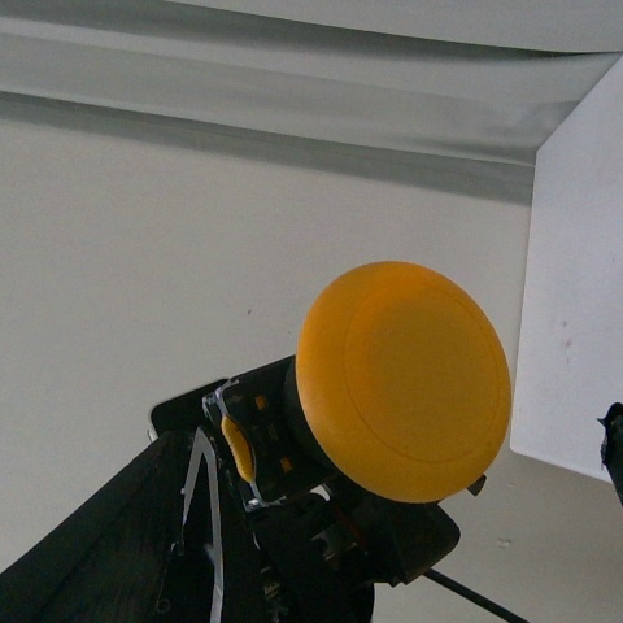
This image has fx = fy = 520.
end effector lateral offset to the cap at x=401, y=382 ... Right: 0.2 cm.
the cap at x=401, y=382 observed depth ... 7.4 cm.
